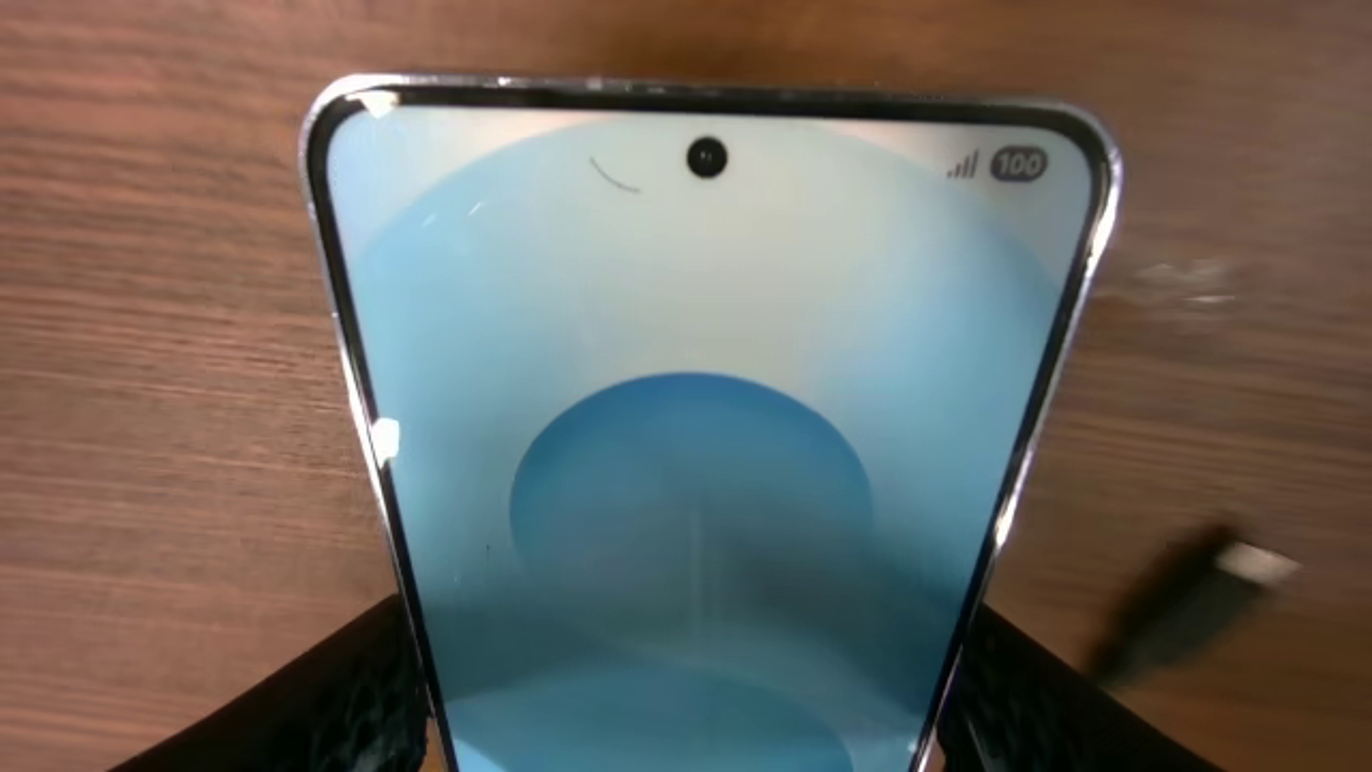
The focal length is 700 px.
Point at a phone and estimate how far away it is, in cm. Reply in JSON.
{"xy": [708, 299], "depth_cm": 6.7}
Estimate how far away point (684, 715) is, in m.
0.09
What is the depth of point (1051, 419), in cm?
11.4
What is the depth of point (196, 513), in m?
0.13
